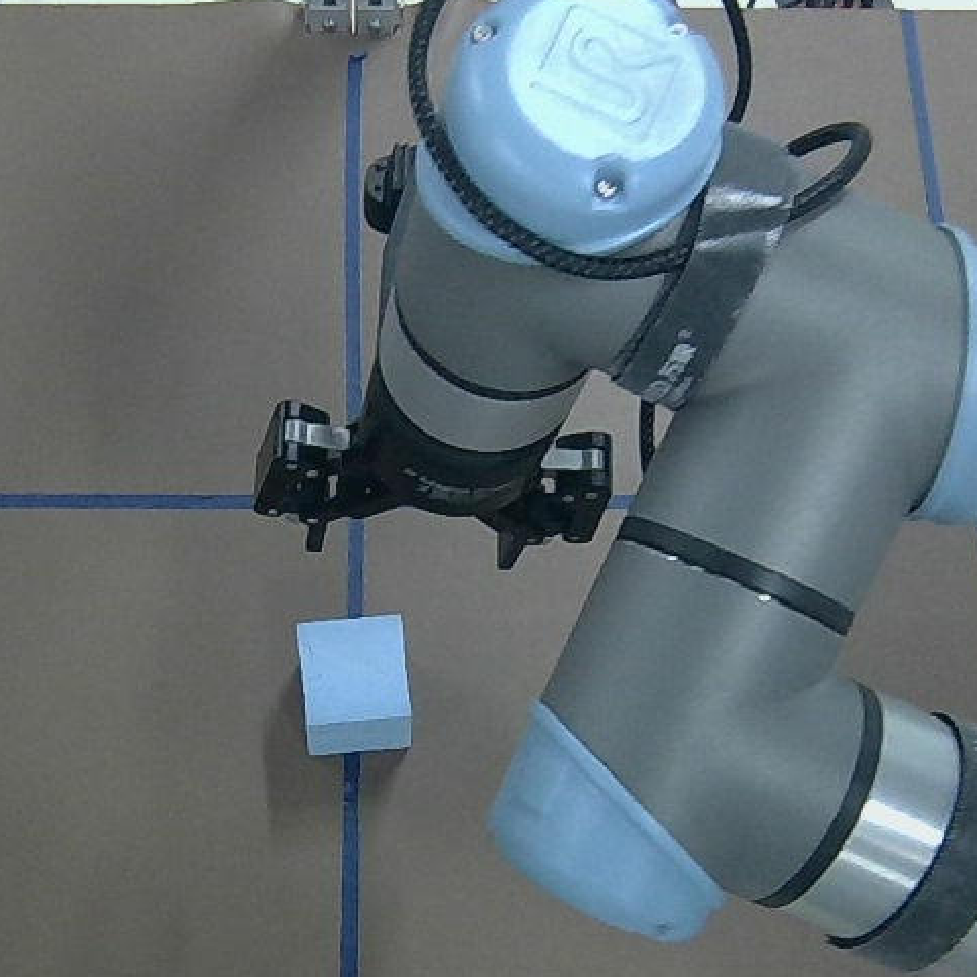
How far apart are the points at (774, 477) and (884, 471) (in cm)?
3.2
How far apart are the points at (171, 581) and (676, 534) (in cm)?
51.7
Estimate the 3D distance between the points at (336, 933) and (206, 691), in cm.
16.5
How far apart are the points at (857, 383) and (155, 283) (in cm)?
65.5
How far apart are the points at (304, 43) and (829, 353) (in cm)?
75.4
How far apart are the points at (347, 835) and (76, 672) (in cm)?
19.2
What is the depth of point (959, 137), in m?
1.009
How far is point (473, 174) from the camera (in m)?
0.377
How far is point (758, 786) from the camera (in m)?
0.405
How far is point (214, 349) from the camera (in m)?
0.937
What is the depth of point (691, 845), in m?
0.408
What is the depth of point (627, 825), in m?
0.405
